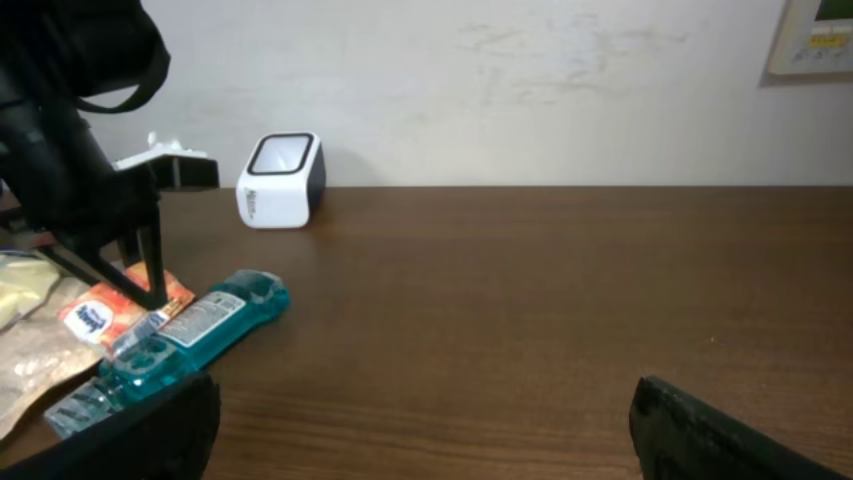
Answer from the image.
Check the length of the white label at (x=211, y=311).
a: 4.0 inches
b: 2.2 inches
b: 2.2 inches
Estimate the camera's range to the orange-and-yellow packet.
a: 24.4 inches
b: 12.5 inches
c: 47.5 inches
b: 12.5 inches
What's the depth of the blue bottle in this frame?
a: 7.3 inches
b: 14.0 inches
c: 3.8 inches
b: 14.0 inches
